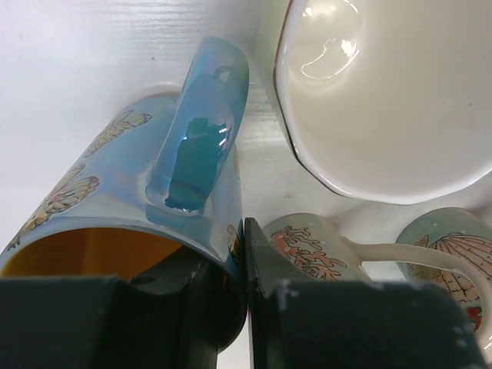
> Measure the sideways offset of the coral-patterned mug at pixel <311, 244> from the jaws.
right by 48 millimeters
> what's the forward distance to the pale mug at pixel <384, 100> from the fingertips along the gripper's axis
44 millimeters
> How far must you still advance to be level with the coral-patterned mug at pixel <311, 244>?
14 millimeters
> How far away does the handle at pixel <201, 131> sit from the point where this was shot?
93 millimeters
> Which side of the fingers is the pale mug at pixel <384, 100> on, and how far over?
right by 72 millimeters
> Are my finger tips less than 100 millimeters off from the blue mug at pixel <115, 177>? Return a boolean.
true
